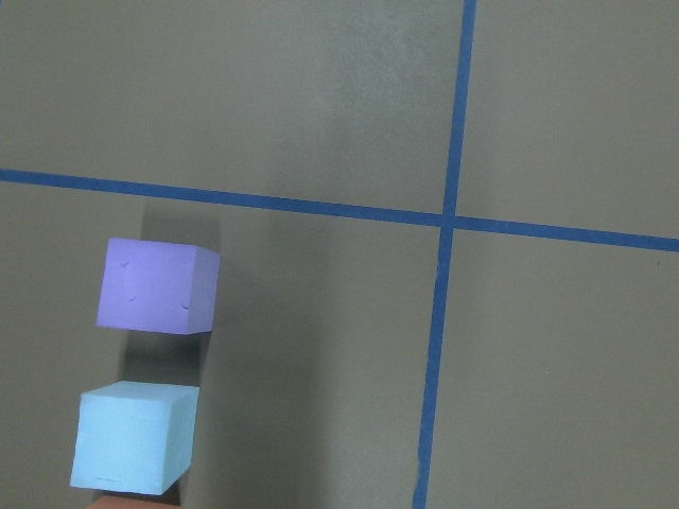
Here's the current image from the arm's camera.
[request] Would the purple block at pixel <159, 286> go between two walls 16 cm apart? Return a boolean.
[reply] true
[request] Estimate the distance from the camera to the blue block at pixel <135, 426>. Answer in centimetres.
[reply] 31.8 cm
